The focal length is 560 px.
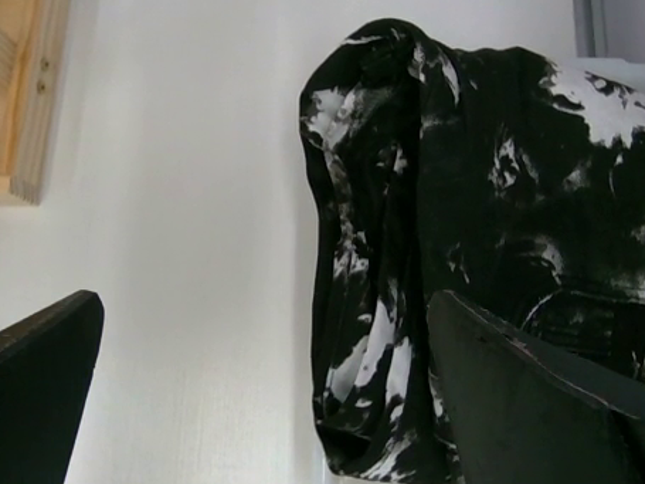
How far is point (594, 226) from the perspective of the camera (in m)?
0.36

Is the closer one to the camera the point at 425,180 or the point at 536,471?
the point at 536,471

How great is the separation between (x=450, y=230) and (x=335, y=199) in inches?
2.94

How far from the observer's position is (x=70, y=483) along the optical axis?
450 mm

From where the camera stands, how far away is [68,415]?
4.78 inches

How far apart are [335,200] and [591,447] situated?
0.921 ft

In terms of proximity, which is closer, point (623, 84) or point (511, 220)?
point (511, 220)

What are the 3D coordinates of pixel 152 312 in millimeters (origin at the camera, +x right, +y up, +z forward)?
(-148, -62, 477)

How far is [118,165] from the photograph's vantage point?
50.4cm

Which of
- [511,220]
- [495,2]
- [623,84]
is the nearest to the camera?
[511,220]

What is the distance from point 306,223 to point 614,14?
0.34 meters

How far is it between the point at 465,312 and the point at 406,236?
0.742ft

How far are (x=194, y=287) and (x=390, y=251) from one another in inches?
8.06

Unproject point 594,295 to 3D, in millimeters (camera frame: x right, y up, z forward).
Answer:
(169, -33, 358)

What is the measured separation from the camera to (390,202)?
36.3cm

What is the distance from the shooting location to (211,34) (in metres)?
0.53

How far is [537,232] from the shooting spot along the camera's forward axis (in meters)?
0.35

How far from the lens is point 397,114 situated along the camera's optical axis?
0.36 meters

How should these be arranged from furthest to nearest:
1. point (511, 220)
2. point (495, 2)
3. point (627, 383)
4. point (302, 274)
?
point (495, 2) → point (302, 274) → point (511, 220) → point (627, 383)

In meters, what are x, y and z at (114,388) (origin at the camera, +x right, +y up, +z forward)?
(-0.178, -0.125, 0.465)

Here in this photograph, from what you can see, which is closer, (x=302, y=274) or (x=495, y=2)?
(x=302, y=274)

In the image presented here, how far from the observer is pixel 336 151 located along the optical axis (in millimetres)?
359

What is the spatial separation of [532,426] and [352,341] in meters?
0.25
